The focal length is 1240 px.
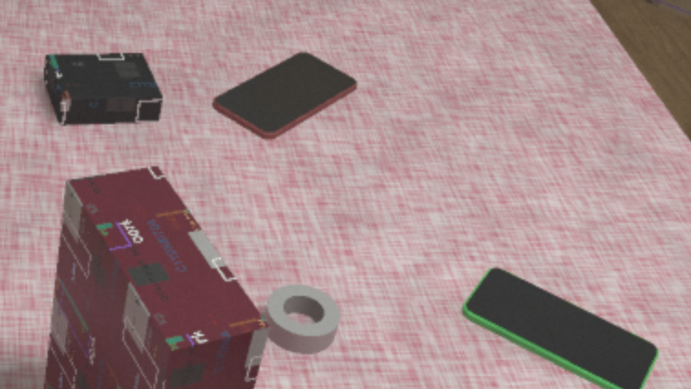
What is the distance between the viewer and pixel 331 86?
1224mm

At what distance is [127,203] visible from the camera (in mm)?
710

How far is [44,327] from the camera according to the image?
0.887m

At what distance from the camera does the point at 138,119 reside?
111.3cm

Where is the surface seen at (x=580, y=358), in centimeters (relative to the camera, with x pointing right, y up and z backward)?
(18.5, -13.0, -98.4)

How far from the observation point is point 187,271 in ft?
2.216

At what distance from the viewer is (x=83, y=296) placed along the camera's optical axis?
2.370 ft

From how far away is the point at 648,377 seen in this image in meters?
0.988

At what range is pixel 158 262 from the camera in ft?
2.217

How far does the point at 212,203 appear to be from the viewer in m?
1.048
